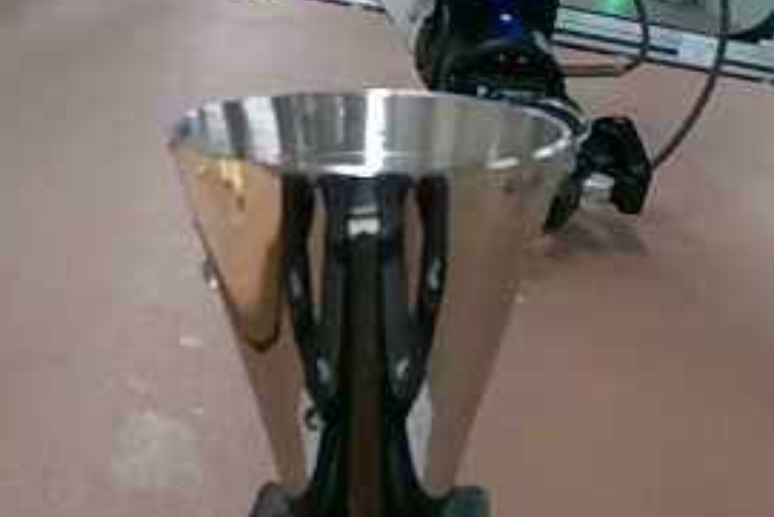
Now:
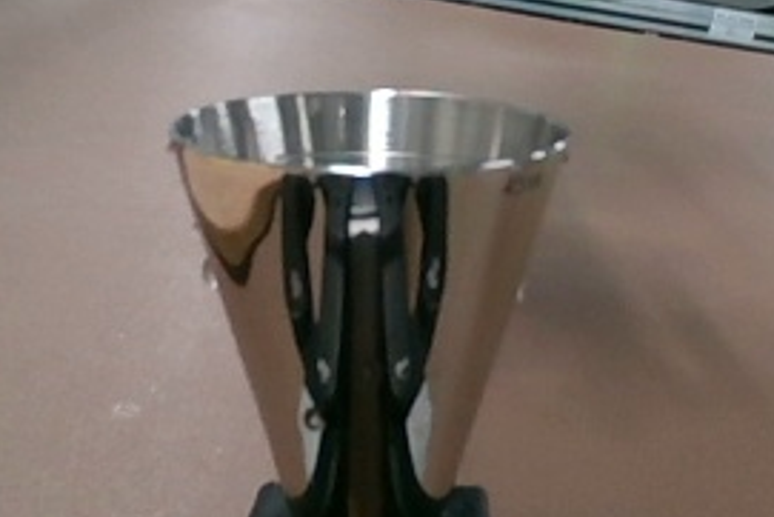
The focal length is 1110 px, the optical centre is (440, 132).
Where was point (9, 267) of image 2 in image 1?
[84, 236]
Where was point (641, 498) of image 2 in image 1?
[597, 417]
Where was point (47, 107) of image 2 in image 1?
[88, 108]
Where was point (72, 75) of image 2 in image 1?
[105, 81]
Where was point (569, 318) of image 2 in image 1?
[543, 290]
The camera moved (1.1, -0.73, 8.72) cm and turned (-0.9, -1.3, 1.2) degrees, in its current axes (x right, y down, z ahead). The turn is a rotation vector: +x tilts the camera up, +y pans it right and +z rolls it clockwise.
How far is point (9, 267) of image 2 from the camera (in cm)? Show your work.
Same point in image 1: (84, 236)
Lens distortion: small
Corrected for the turn = (84, 236) rotated by (0.9, 1.3, -1.2) degrees = (114, 225)
Disparity in x = 114 - 9 = 105 px
Pixels from centre = 114 - 440 = -326 px
Depth = (focal length * move right - pixels from centre * move ahead) / disparity = (1110 * 1.1 - (-326) * 8.72) / 105 = (1221 - (-2842.72)) / 105 = 4063.72 / 105 = 38.7 cm
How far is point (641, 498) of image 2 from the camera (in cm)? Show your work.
Same point in image 1: (597, 417)
Lens distortion: small
Corrected for the turn = (597, 417) rotated by (0.9, 1.3, -1.2) degrees = (628, 396)
Disparity in y = 396 - 498 = -102 px
Pixels from centre = 396 - 132 = 264 px
Depth = (focal length * move down - pixels from centre * move ahead) / disparity = (1110 * (-0.73) - 264 * 8.72) / (-102) = (-810.3 - 2302.08) / (-102) = -3112.38 / (-102) = 30.5 cm
